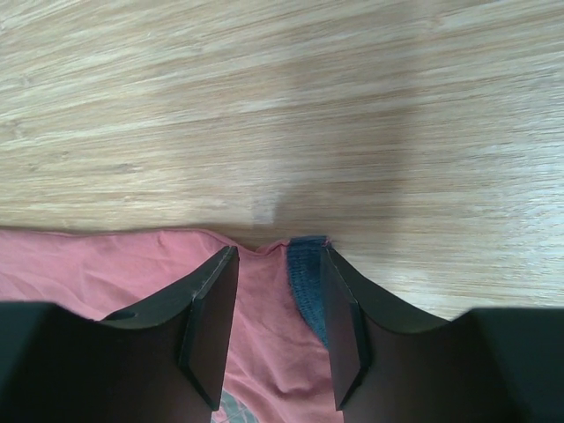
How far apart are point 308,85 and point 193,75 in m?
0.054

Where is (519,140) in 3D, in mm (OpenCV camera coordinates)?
(80, -24, 115)

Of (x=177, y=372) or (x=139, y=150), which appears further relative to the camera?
(x=139, y=150)

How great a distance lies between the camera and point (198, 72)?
151 mm

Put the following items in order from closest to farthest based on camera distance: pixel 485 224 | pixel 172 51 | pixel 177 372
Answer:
pixel 177 372 → pixel 485 224 → pixel 172 51

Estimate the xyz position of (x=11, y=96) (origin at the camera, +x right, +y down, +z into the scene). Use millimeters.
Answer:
(-163, -68, 204)

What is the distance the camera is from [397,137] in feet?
0.426

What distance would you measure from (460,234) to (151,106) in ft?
0.494

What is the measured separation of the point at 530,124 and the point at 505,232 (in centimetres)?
3.9

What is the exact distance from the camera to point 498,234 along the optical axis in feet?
0.422

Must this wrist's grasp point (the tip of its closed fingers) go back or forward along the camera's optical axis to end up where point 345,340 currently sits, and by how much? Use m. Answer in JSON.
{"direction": "back", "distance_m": 0.061}

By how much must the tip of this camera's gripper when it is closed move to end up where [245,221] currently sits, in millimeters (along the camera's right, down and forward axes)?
(-16, -13, 22)

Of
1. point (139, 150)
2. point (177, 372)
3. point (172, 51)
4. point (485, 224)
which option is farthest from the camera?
point (139, 150)

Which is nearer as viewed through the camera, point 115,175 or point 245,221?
point 245,221

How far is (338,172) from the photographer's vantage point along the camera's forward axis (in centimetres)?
14.4

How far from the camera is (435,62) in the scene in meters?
0.116

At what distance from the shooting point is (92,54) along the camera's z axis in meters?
0.170

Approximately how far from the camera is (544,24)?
0.102m

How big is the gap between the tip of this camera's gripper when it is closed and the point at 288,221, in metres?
0.019

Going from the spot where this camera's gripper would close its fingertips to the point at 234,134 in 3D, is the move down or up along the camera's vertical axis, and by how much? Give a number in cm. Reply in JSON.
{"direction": "up", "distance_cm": 5.3}

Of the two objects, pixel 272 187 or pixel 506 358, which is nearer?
pixel 506 358

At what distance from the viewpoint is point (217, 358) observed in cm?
10.3

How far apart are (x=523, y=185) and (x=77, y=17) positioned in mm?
208

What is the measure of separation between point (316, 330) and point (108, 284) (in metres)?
0.146

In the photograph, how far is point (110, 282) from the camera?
22.8 centimetres

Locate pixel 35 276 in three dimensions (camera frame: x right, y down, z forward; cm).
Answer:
(-19.4, 5.1, 26.7)

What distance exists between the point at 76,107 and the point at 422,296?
20.1 centimetres
